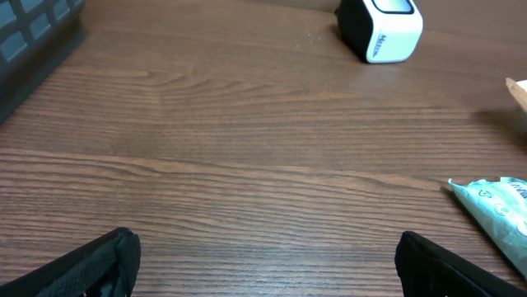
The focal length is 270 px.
<question>whats the distance to the teal packet at (492, 199) from the gripper fingers
Tell me briefly.</question>
<answer>The teal packet at (492, 199) is 22.7cm away.</answer>
